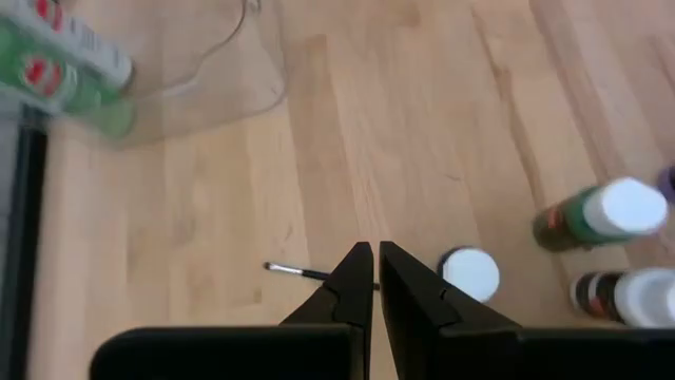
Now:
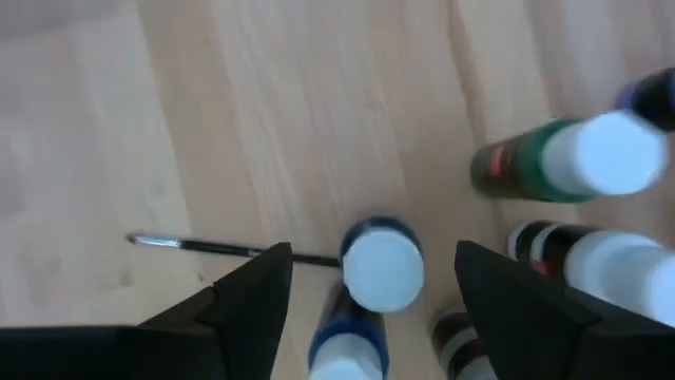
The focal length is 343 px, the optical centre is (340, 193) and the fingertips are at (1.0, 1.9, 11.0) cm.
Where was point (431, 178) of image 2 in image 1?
[501, 234]
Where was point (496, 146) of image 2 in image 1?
[551, 206]
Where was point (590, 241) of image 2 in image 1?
[629, 277]
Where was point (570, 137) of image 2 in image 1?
[602, 194]
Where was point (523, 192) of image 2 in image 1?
[573, 238]
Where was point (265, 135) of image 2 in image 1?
[371, 196]
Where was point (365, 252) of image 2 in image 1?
[458, 263]
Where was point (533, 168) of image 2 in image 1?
[578, 217]
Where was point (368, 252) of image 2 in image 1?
[461, 263]
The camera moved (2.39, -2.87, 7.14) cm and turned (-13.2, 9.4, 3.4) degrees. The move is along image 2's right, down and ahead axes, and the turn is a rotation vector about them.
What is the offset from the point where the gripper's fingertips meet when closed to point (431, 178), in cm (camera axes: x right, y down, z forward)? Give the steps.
Same point in image 1: (501, 234)
Lens distortion: small
Without the rotation = (501, 234) rotated by (13.2, -9.4, -3.4) degrees = (437, 147)
Shift in y = 147 - 178 = -31 px
Pixels from centre = 147 - 193 = -46 px
Depth = (focal length * move down - pixels from centre * move ahead) / shift = (343 * (-2.87) - (-46) * 7.14) / (-31) = (-984.41 - (-328.44)) / (-31) = -655.97 / (-31) = 21.2 cm
Right of the camera = (x - centre x) * depth / focal length = (431 - 340) * 21.2 / 343 = 5.6 cm
Down from the camera = (y - centre y) * depth / focal length = (178 - 193) * 21.2 / 343 = -0.9 cm
From the fingertips = (right, down, depth) - fingertips = (5.6, -0.9, 21.2) - (1.0, 1.9, 11.0) = (4.6, -2.8, 10.2) cm
Between the fingers? no
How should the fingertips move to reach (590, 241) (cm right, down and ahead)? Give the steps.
Same point in image 1: (629, 277)
Lens distortion: small
Without the rotation = (629, 277) rotated by (13.2, -9.4, -3.4) degrees = (541, 178)
Shift in y = 178 - 241 = -63 px
Pixels from centre = 178 - 193 = -15 px
Depth = (focal length * move down - pixels from centre * move ahead) / shift = (343 * (-2.87) - (-15) * 7.14) / (-63) = (-984.41 - (-107.1)) / (-63) = -877.31 / (-63) = 13.9 cm
Right of the camera: about 10.3 cm
Down from the camera: about 2.0 cm
From the fingertips = (right, down, depth) - fingertips = (10.3, 2.0, 13.9) - (1.0, 1.9, 11.0) = (9.3, 0.1, 2.9) cm
Between the fingers? no
